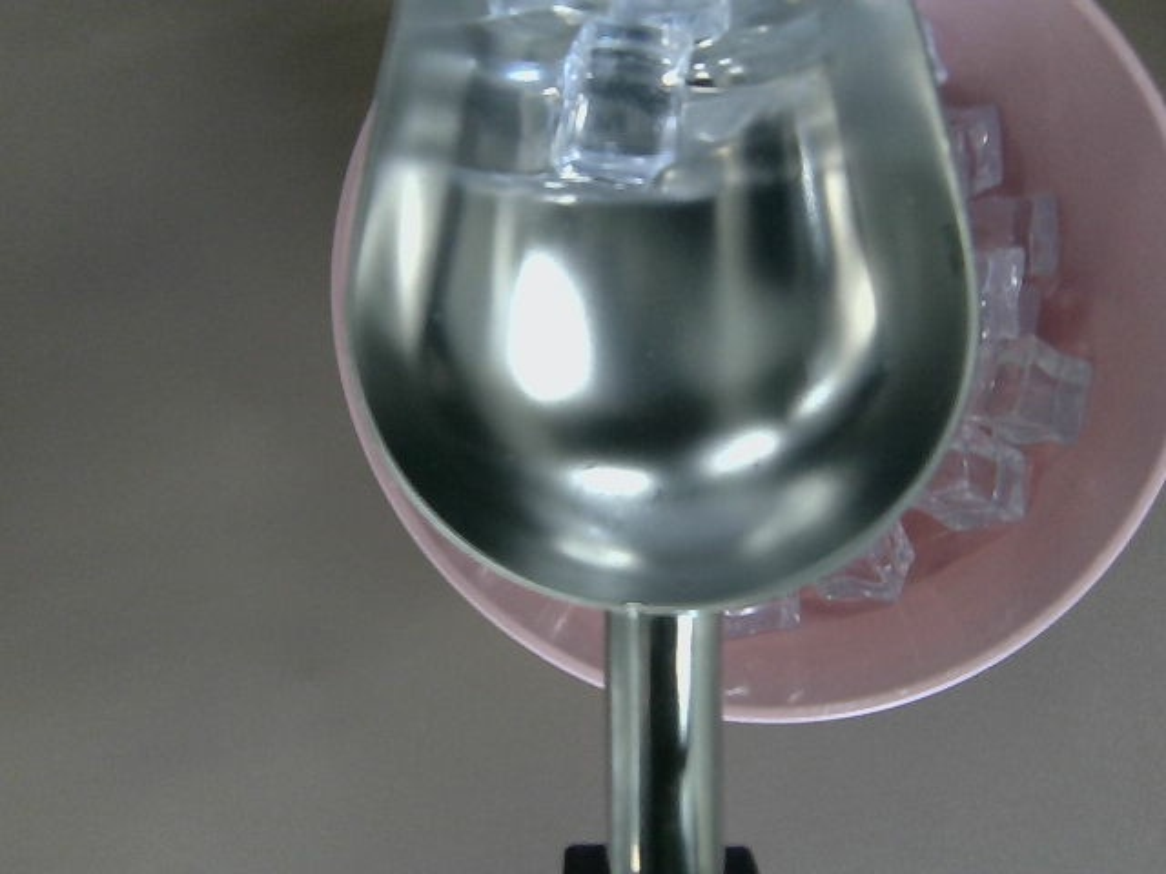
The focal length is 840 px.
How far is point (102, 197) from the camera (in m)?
0.298
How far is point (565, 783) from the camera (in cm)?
28.0
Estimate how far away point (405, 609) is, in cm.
28.6
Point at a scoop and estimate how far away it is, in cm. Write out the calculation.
Location: (662, 396)
Edge pixels: (380, 438), (948, 436)
Size in the image = √((948 − 380)² + (438 − 436)²) = 568 px
Actual size ≈ 8.5 cm
Depth = focal length × actual size ÷ size in the image = 840 × 8.5 ÷ 568 = 12.6 cm
